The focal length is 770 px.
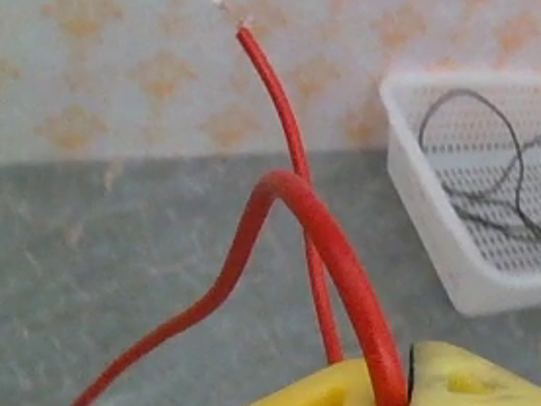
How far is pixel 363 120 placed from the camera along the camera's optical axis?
0.803 metres

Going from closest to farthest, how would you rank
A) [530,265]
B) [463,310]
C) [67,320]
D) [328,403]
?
[328,403], [67,320], [463,310], [530,265]

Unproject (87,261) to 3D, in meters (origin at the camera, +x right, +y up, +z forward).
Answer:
(-0.145, -0.045, 0.665)

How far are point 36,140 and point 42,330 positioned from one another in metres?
0.177

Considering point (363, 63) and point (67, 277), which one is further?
point (363, 63)

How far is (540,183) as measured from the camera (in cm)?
84.8

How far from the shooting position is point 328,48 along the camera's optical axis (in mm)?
714

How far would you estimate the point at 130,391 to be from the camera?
60.0 cm

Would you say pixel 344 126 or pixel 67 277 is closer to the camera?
pixel 67 277

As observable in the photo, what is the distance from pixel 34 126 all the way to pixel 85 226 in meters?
0.097

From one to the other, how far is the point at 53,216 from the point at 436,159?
1.277 ft

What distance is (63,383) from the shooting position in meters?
0.596

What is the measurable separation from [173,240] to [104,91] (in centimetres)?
14.1

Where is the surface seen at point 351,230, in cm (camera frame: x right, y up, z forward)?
(7.9, -2.6, 74.8)

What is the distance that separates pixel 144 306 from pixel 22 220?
0.418 ft

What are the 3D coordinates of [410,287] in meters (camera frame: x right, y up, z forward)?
(0.131, -0.078, 0.719)

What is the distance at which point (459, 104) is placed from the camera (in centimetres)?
79.9

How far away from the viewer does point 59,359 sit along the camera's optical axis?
0.606 metres

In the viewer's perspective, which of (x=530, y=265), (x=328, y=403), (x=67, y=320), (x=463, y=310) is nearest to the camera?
(x=328, y=403)

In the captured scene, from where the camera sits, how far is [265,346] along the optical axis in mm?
648

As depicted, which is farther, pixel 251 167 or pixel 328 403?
pixel 251 167

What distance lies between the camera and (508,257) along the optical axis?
0.760 meters

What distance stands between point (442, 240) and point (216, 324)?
0.205 metres
